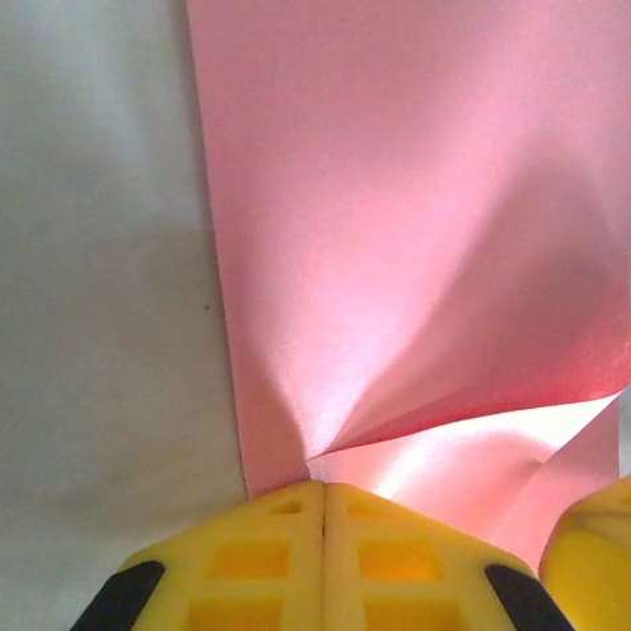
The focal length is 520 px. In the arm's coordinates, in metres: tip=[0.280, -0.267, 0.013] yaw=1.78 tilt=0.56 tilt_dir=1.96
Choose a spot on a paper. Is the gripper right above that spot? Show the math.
Paper: pixel (434, 197)
Where the gripper would land: (321, 505)
Gap right in the picture ≈ 0.021 m
Gap up in the picture ≈ 0.054 m
Picture right, in the arm's axes = (cos(yaw), sin(yaw)) = (cos(1.78), sin(1.78)) = (-0.208, 0.978)
Picture up, in the arm's axes = (-sin(yaw), cos(yaw)) = (-0.978, -0.208)
Move = gap right × picture right + gap up × picture up = 0.021 × (-0.208, 0.978) + 0.054 × (-0.978, -0.208) = (-0.057, 0.009) m
New position = tip + move = (0.280, -0.267) + (-0.057, 0.009) = (0.223, -0.258) m
Length of the move = √((-0.057)² + 0.009²) = 0.058 m
Lined up (within 0.02 m)? 0.058 ≥ 0.02, so no
